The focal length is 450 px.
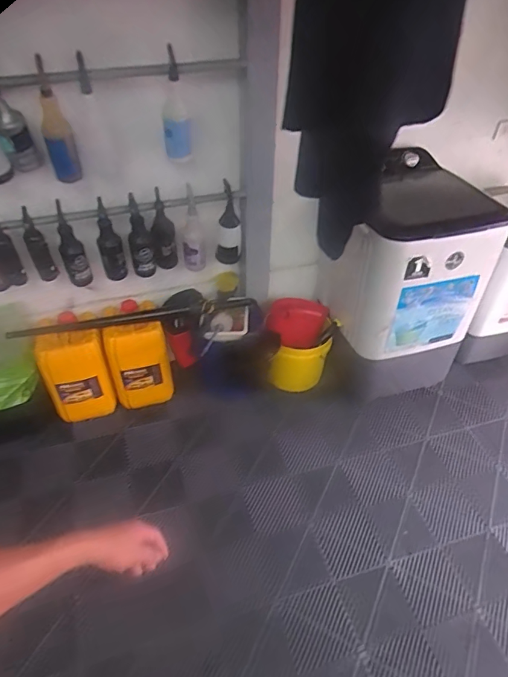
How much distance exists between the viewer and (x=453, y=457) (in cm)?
178.8

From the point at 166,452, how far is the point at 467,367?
1427 millimetres

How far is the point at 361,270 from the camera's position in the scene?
1658mm

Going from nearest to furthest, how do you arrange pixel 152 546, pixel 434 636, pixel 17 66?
pixel 152 546
pixel 17 66
pixel 434 636

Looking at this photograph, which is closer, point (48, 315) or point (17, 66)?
point (17, 66)

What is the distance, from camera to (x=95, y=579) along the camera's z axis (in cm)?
142.0

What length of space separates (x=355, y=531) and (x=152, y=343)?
1016 millimetres

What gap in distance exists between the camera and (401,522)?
1.56 m

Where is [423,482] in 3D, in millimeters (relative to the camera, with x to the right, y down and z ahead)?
(646, 548, 1697)

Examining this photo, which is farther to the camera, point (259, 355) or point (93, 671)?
point (259, 355)

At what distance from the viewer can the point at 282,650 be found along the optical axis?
130.8cm

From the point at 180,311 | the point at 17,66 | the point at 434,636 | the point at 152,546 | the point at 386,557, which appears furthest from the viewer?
the point at 180,311

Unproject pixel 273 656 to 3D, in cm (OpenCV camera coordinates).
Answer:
(5.8, 93.7, 129.8)

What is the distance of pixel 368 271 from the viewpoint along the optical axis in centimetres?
160.6

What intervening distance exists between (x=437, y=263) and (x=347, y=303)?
41.3cm

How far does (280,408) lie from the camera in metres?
1.89

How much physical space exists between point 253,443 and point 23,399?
3.022 feet

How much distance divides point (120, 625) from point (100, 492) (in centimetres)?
51.1

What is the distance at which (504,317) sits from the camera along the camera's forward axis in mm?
1923

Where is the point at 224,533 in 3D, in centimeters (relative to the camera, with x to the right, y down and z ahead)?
(-10.3, 68.9, 156.6)

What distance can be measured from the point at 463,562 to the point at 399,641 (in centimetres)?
34.9

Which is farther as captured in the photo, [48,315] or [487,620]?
[48,315]

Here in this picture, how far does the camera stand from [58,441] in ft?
5.84
